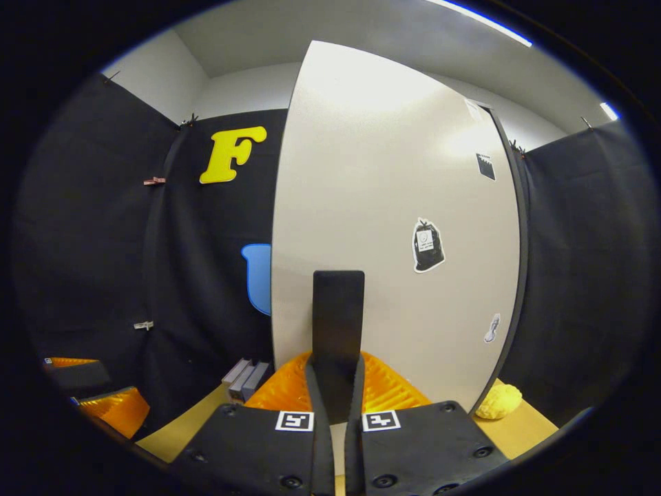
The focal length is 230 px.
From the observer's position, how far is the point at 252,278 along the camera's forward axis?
0.680m

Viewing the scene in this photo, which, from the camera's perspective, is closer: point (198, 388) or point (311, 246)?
point (311, 246)

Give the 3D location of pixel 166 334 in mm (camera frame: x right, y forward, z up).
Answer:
(-693, 664, -402)

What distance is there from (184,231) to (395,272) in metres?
0.810

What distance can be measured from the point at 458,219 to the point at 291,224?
16.1 centimetres

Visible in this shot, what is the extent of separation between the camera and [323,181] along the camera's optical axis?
6.50 inches

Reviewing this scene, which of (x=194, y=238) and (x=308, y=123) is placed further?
(x=194, y=238)

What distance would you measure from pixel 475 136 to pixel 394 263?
0.787 feet

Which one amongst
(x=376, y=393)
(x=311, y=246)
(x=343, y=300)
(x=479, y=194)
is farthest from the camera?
(x=479, y=194)

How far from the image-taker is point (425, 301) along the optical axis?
180 millimetres

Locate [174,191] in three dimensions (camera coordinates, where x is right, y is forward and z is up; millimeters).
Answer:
(-651, 722, 273)

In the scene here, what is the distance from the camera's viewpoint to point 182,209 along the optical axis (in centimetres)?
71.6

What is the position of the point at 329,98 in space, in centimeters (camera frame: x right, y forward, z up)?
(-0.2, 17.2, 16.8)

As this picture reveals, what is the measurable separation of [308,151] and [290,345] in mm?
172

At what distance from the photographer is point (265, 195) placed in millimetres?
708

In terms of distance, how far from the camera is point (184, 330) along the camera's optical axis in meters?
0.673

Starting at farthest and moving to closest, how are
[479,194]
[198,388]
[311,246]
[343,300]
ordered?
[198,388], [479,194], [311,246], [343,300]

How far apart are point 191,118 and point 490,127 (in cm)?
121.9

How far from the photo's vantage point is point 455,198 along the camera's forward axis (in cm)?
19.3

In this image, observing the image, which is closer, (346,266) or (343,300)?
(343,300)

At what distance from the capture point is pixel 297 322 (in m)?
0.148

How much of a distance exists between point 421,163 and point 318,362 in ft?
0.673

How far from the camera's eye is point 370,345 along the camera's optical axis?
0.164m
